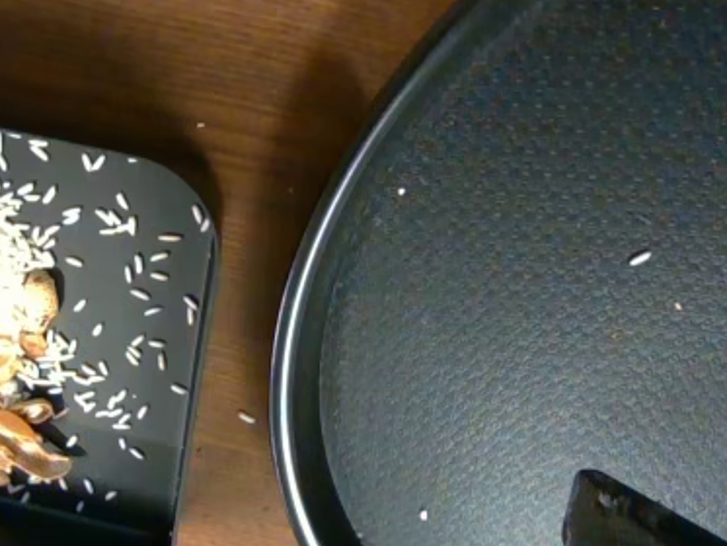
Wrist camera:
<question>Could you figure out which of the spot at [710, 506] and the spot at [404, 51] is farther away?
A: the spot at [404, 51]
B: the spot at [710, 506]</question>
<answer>B</answer>
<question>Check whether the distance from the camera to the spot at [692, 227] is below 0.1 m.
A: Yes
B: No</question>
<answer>B</answer>
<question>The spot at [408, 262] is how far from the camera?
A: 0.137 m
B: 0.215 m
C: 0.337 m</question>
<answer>B</answer>
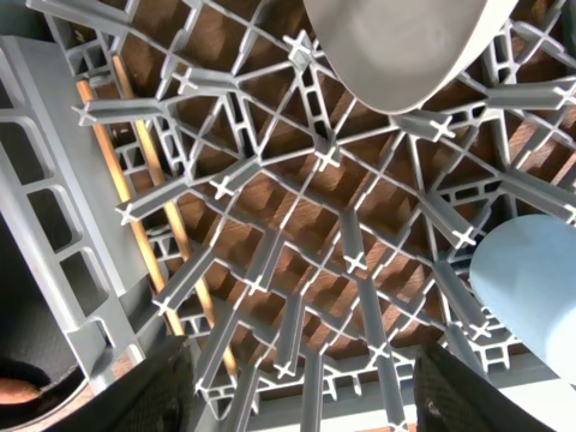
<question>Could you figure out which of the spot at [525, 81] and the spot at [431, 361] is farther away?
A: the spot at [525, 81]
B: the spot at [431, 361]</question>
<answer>A</answer>
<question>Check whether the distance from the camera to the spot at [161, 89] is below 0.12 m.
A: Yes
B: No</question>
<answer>B</answer>
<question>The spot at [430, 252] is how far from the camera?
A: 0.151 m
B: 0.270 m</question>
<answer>B</answer>
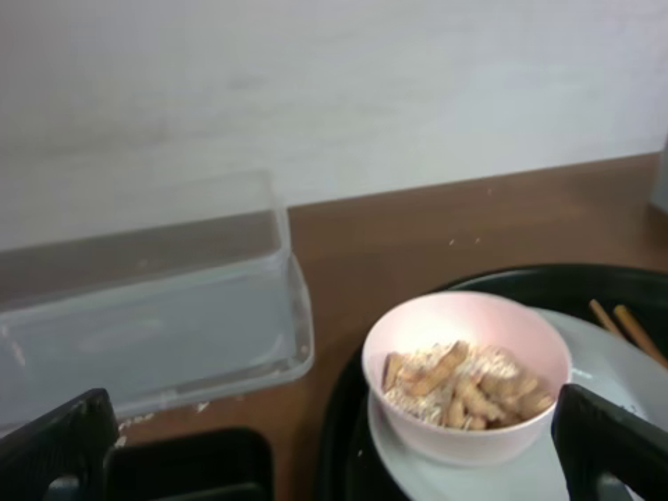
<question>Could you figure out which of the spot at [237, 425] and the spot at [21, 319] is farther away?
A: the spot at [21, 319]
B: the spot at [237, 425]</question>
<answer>B</answer>
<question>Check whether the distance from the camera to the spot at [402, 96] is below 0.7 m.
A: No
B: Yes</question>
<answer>B</answer>
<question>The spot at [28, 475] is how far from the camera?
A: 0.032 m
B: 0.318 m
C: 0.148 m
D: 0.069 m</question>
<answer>D</answer>
